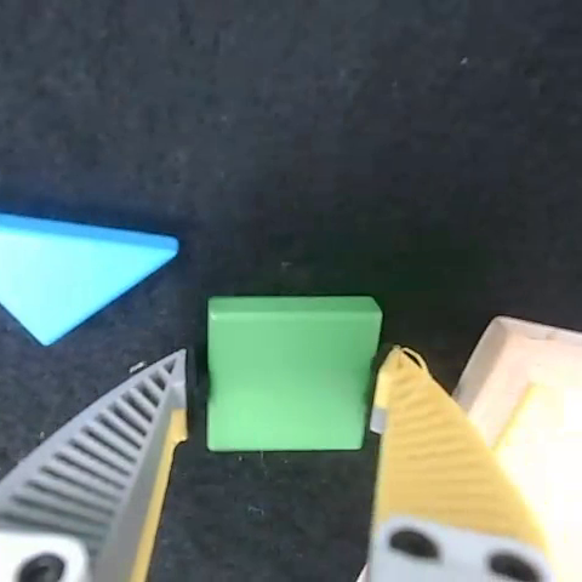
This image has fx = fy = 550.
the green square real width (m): 0.03
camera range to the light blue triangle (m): 0.10
